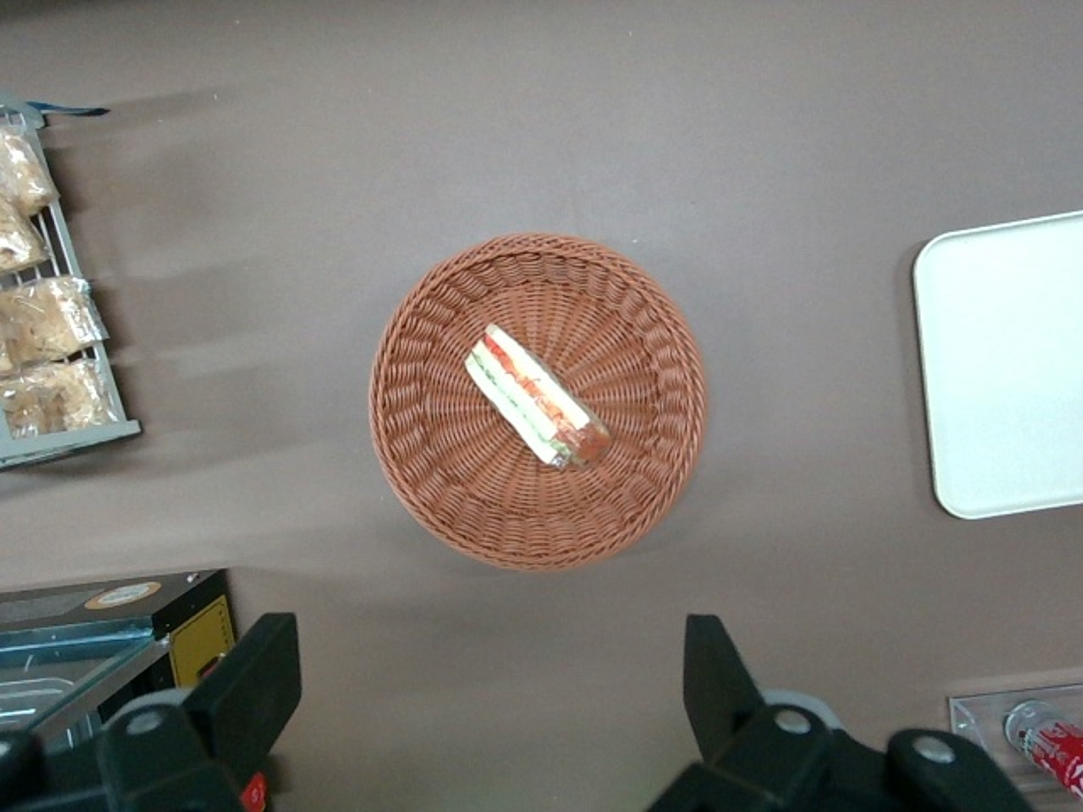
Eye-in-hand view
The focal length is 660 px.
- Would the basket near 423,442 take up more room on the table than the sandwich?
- Yes.
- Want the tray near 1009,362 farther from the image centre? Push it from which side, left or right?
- Left.
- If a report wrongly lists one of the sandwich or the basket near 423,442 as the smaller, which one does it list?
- The basket.
